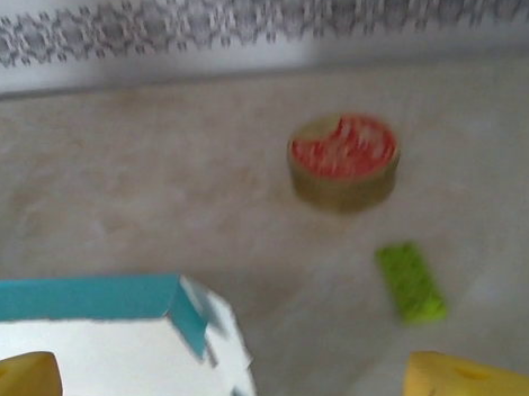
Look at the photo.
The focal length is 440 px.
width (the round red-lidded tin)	90 mm.
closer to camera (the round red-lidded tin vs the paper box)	The paper box.
